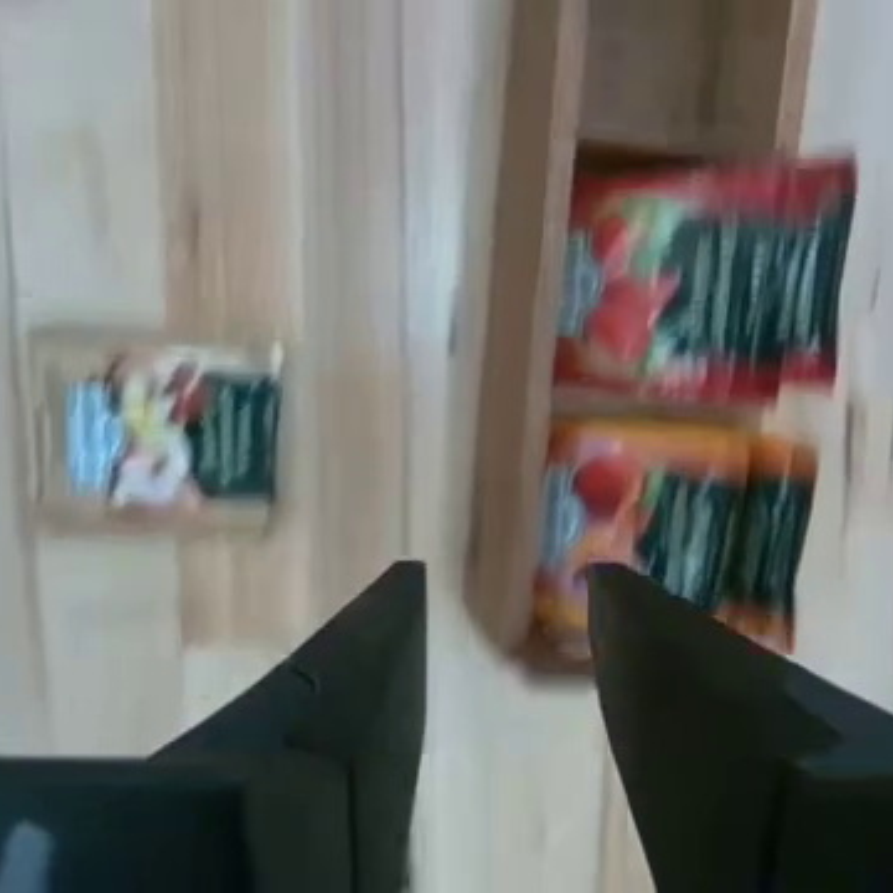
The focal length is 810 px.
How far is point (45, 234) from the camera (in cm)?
24.5
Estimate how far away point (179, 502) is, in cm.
26.2
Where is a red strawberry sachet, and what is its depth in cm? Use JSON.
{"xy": [708, 249], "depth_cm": 23.5}
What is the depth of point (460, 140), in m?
0.27
